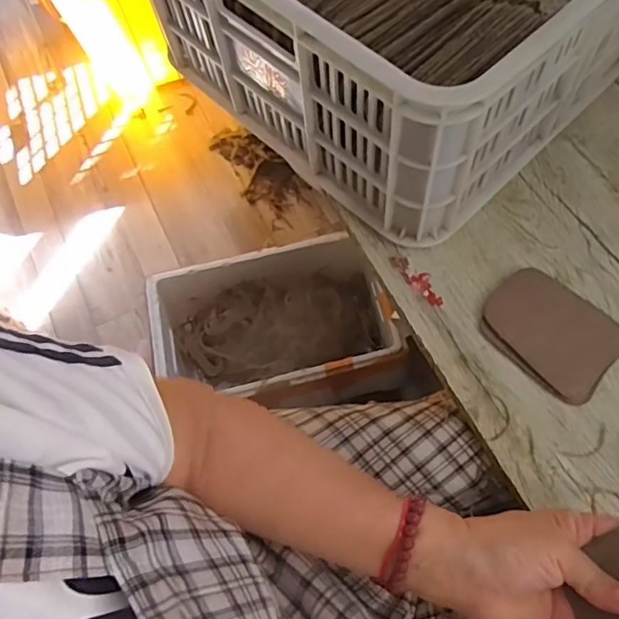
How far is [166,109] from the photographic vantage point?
157.1cm

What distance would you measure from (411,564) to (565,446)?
195 millimetres

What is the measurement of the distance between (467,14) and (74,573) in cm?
44.1

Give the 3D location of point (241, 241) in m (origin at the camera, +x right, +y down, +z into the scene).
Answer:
(-0.152, -0.155, 1.317)

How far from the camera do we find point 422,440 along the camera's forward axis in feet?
1.58

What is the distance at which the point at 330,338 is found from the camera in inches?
37.05

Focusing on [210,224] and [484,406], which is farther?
[210,224]

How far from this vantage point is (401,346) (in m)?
0.91

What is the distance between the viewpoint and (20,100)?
1.70m

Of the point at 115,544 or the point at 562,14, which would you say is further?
the point at 562,14

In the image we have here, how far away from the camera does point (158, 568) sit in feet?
0.74

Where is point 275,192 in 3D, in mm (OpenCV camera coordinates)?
(-78, -277, 1357)

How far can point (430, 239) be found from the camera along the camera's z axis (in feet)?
1.80

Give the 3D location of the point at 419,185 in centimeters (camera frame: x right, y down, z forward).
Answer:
(9.5, -10.5, 47.3)

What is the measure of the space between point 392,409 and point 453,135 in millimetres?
247

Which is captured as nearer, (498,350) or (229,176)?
(498,350)

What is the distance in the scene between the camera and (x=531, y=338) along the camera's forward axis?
0.49 m

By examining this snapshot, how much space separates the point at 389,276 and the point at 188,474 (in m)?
0.28

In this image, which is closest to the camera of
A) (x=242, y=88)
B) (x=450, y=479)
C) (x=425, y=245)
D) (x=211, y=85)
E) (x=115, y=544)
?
(x=115, y=544)

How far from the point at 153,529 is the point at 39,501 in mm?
54

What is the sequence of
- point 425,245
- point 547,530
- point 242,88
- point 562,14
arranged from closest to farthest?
point 547,530 < point 562,14 < point 425,245 < point 242,88

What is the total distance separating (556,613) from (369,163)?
0.38 m

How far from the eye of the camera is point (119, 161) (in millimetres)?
1473
